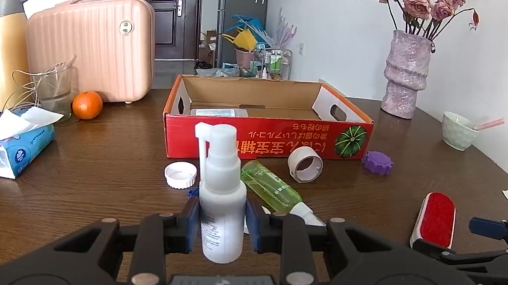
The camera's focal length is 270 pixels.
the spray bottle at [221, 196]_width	2.4cm
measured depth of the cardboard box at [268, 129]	36.9cm
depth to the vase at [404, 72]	57.5cm
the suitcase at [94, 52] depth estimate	49.3cm
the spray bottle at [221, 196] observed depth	12.9cm
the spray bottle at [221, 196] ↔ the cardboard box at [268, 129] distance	25.2cm
